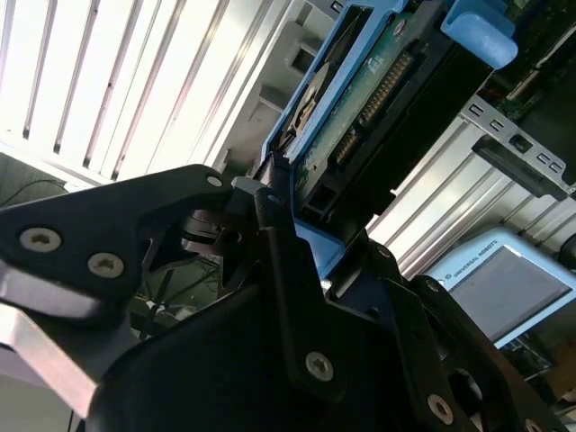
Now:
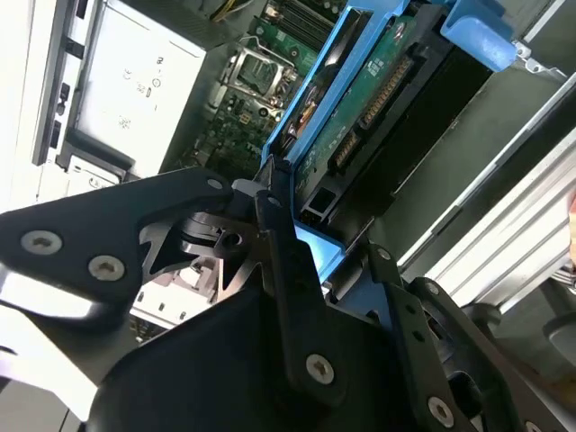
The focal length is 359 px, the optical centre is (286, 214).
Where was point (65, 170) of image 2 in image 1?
out of view
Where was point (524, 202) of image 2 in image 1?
out of view
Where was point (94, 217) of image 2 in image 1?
on the gripper
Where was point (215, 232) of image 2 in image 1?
moved
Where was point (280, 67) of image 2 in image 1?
out of view
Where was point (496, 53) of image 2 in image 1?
moved
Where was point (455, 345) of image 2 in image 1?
on the gripper
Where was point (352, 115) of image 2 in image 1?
moved
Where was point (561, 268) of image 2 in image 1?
out of view
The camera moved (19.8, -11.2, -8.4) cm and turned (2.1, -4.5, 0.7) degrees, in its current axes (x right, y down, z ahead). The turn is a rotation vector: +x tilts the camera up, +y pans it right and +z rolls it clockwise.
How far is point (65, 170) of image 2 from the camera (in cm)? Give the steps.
Match in image 1: out of view, so can't triangulate
Depth by eye ~ 31.1 cm
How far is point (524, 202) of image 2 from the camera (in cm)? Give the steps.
Match in image 1: out of view, so can't triangulate
Depth by eye ~ 47.6 cm
